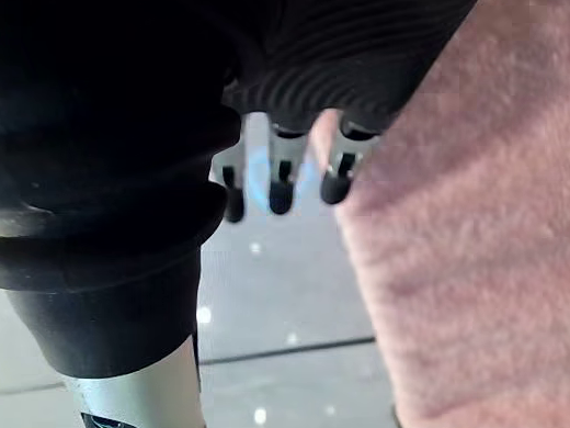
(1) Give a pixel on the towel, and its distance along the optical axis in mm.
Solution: column 485, row 235, 214 mm
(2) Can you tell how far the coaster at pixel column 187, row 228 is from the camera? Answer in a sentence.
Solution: The camera can't see the coaster from here.
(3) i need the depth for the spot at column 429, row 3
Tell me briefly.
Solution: About 74 mm.
